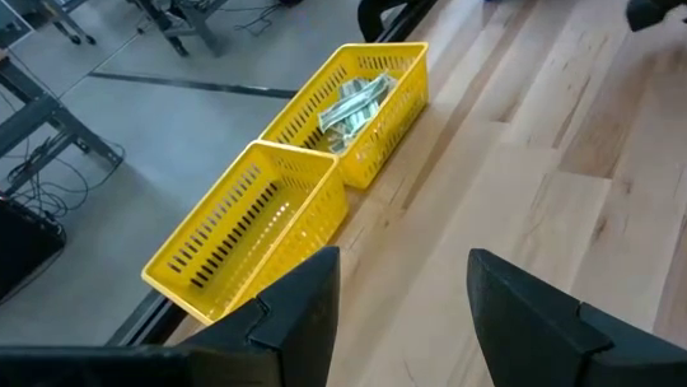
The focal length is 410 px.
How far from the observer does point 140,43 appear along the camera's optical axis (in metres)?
4.33

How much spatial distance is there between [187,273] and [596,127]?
353mm

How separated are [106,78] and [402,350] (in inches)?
181.47

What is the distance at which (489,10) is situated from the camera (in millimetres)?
484

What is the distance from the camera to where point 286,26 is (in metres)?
3.10

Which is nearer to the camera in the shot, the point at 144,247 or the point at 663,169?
the point at 663,169

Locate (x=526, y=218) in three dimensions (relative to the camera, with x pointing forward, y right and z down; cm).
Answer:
(28.3, 12.9, 1.8)

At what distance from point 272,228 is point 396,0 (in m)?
0.35

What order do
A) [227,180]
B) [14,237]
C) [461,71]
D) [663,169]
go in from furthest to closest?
[14,237] > [461,71] > [227,180] > [663,169]

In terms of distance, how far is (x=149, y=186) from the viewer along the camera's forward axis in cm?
236.3

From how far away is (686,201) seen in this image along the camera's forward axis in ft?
0.79

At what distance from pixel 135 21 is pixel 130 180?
300.4cm

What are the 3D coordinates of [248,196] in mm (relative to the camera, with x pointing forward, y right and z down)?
(390, -87, 3)

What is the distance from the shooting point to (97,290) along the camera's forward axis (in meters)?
1.92

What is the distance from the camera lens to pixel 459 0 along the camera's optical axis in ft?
1.74

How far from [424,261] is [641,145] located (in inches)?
6.94

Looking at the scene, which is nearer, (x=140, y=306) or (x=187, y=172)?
(x=140, y=306)

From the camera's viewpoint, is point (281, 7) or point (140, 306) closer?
point (140, 306)

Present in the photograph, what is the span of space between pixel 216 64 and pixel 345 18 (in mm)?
1055

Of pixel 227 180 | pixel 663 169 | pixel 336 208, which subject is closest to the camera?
pixel 663 169

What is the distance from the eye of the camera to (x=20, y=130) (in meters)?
2.27

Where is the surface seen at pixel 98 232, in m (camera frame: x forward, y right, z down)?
(2.266, -1.301, 0.208)

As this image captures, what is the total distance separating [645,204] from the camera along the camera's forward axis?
0.825ft
